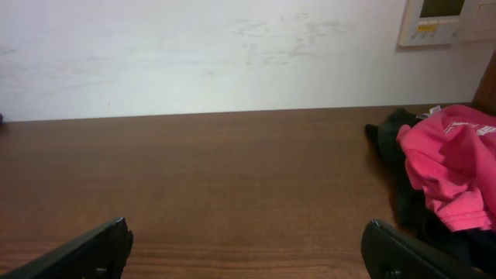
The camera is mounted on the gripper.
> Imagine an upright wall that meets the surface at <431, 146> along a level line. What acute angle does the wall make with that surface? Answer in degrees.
74°
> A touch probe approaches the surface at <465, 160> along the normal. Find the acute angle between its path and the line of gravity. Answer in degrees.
66°
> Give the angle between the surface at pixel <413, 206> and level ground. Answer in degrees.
26°
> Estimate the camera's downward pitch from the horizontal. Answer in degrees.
30°
